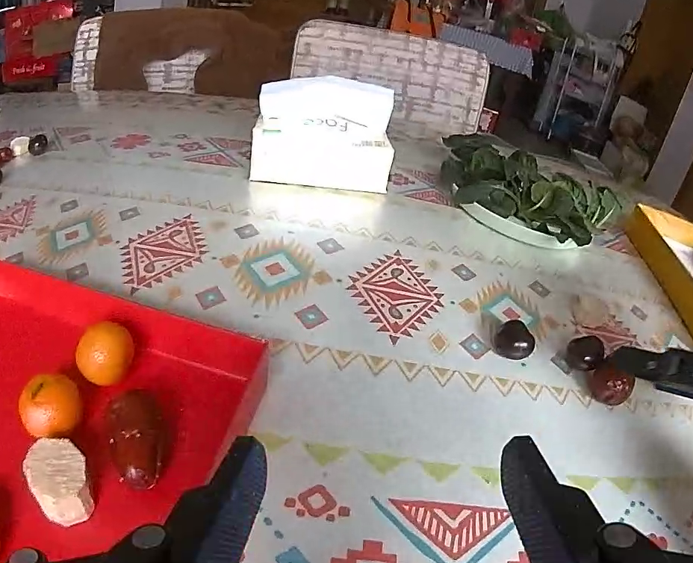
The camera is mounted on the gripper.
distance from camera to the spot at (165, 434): 0.211 m.
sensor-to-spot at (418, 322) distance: 0.315 m.
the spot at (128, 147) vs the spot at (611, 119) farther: The spot at (611, 119).
